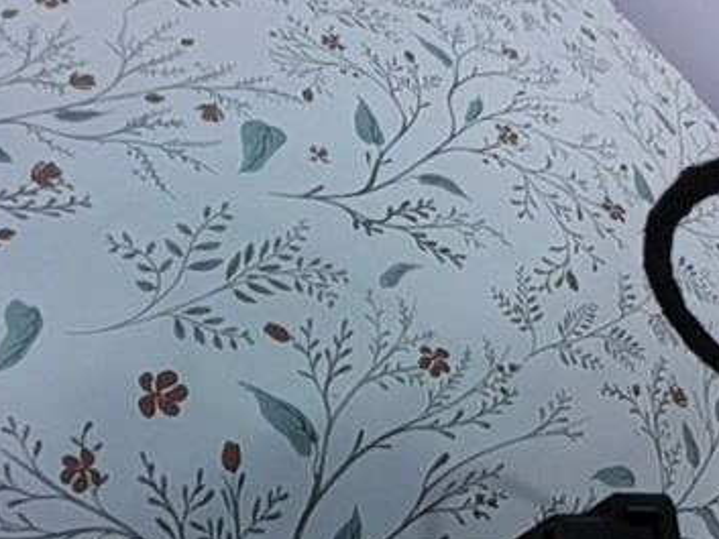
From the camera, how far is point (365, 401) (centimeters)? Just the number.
23.8
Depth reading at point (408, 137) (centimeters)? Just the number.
33.2
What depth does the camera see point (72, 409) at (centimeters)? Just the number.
19.2
